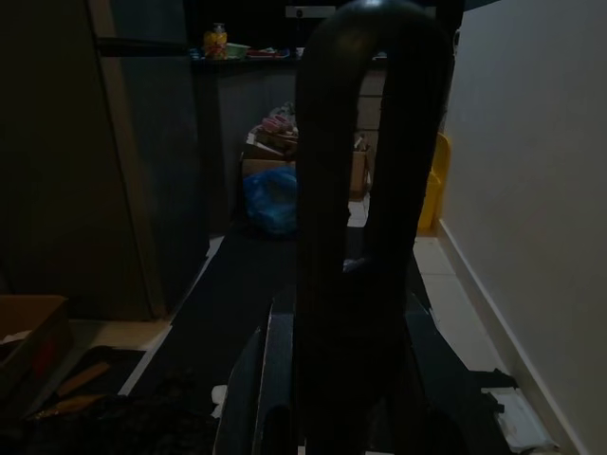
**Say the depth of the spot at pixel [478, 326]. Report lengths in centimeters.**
Around 134.4 centimeters.

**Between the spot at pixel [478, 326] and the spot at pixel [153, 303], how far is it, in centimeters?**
Around 112.9 centimeters.

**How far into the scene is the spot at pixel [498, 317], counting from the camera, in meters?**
Around 1.252 meters.

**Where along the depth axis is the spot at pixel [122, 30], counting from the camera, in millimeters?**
Around 1016 millimeters.

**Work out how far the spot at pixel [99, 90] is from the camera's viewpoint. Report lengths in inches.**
Around 39.8 inches.

